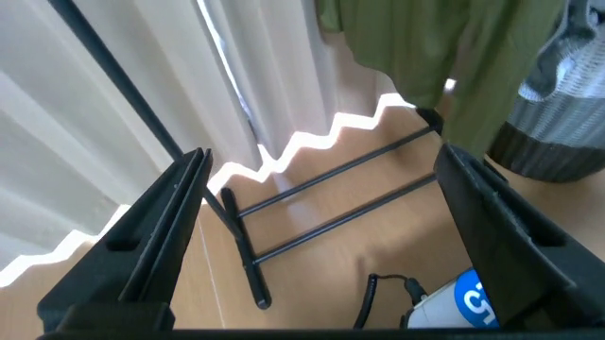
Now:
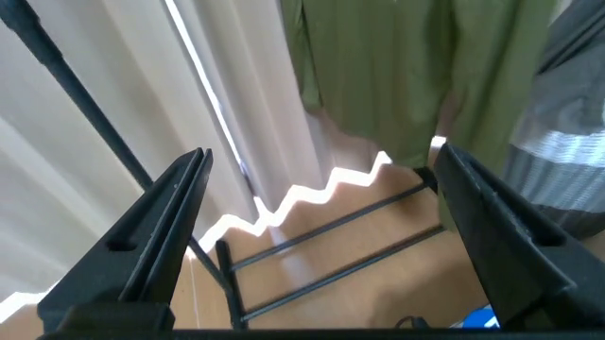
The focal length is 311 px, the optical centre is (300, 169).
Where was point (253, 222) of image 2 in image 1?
[257, 169]
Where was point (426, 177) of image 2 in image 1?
[433, 121]
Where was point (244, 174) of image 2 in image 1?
[247, 118]
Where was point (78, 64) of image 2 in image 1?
out of view
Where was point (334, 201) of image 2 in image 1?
[338, 146]
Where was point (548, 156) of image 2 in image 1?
[568, 89]
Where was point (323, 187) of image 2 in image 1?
[327, 132]
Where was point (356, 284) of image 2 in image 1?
[364, 226]
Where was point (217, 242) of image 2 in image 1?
[222, 189]
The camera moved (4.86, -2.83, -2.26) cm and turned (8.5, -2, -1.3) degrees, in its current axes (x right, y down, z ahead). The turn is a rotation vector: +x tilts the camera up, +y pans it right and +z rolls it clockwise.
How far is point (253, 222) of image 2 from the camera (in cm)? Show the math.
In image 1: (257, 169)
Lens distortion: small
Without the rotation = (257, 169) rotated by (-8.5, 2, 1.3) degrees = (267, 215)
Disparity in x = 267 − 253 = 14 px
Pixels from centre = 267 − 300 = -33 px
Depth = (focal length × move right − pixels from centre × move ahead) ÷ disparity = (311 × 4.86 − (-33) × (-2.26)) ÷ 14 = (1511.46 − 74.58) ÷ 14 = 1436.88 ÷ 14 = 102.6 cm
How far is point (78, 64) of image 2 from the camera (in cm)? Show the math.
In image 1: out of view, so can't triangulate
Depth ≈ 57.6 cm
